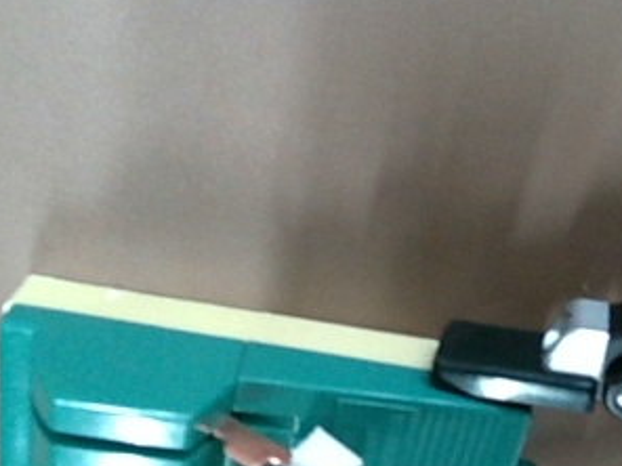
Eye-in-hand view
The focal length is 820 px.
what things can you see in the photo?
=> there's a green plastic-looking object with a pale yellow edge, a black and silver piece, a small brownish piece and a small white piece.
Is the camera more than 20 centimeters away from the point at 122,427?
=> no
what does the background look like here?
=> it's a plain, blurry grey-brown surface with some soft shadows on it.
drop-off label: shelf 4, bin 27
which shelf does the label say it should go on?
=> shelf 4
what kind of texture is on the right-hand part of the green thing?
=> a row of parallel ridges
Where along the depth axis is the surface at 288,53, counting from the camera? Round it. Use a full sentence.
=> The range from the camera to the surface at 288,53 is 18 centimeters.
Tell me if the surface at 11,103 is beyond 30 centimeters from the camera.
=> no
